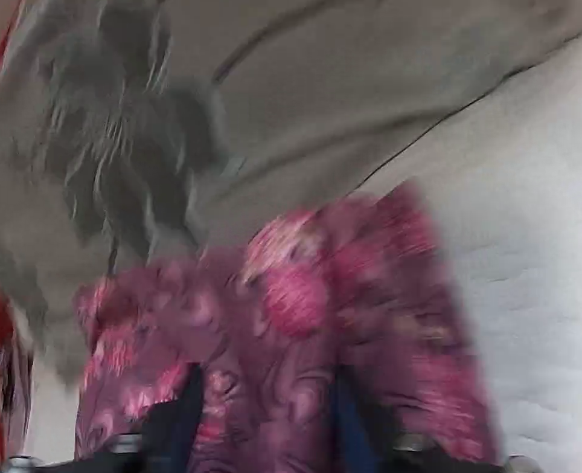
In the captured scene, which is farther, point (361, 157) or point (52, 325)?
point (52, 325)

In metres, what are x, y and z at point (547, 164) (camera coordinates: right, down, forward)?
(0.113, -0.035, 0.133)

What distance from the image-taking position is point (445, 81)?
0.160 metres

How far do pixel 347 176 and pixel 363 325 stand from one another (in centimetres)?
8.8

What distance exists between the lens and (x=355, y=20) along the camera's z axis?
14.5 cm

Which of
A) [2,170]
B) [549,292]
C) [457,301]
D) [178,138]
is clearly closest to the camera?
[549,292]

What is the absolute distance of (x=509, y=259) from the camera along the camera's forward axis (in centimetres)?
12.9

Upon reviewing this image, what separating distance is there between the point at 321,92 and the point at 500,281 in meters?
0.115

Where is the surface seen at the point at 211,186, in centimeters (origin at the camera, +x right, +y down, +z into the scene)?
(-4.4, -2.8, 20.5)

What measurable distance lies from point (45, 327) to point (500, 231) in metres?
0.413

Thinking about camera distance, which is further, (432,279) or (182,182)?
(182,182)

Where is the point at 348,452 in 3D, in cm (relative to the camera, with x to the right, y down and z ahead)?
(1.6, 5.5, 8.3)

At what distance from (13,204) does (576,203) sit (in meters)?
0.386

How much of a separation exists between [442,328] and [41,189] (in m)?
0.285

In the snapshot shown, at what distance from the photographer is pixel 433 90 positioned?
0.163 meters

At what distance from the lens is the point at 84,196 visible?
9.14 inches

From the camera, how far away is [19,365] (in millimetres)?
584

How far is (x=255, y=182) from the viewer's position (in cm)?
20.0

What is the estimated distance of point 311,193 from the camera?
0.202 m

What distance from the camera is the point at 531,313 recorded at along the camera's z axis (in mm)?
113

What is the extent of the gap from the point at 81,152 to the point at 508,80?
26.4cm

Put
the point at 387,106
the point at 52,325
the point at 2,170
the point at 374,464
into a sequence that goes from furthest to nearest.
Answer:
the point at 52,325 → the point at 2,170 → the point at 387,106 → the point at 374,464
